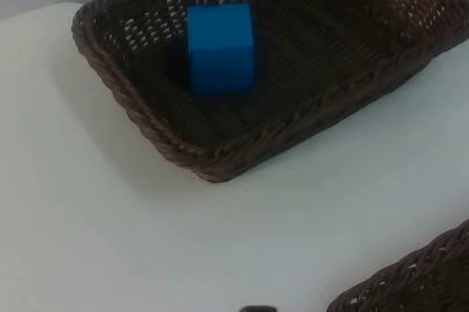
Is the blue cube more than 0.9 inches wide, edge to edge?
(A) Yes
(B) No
(A)
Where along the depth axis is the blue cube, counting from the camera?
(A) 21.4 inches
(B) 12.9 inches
(A)
